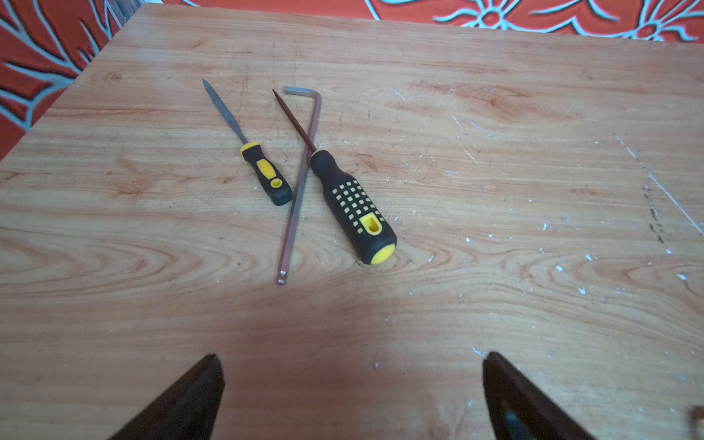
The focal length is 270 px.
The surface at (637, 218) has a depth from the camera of 21.8 centimeters.
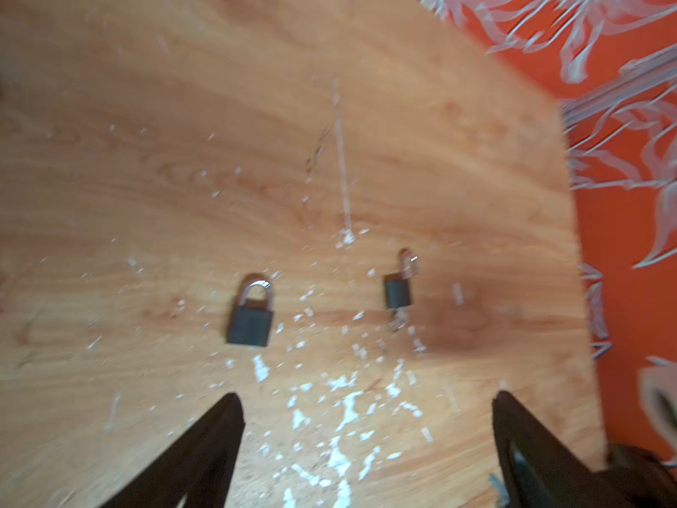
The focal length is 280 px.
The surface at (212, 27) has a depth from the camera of 26.8 centimeters.
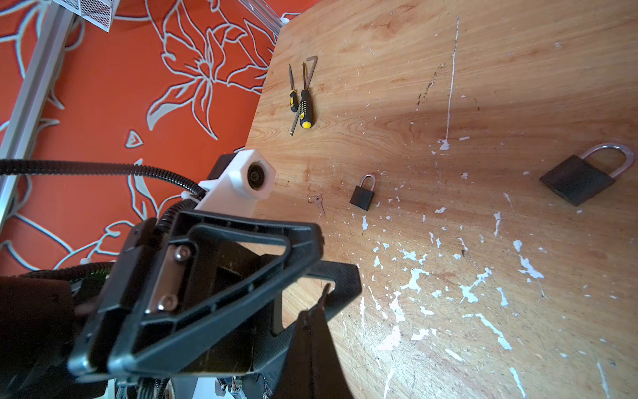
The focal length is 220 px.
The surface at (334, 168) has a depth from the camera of 40.3 centimeters.
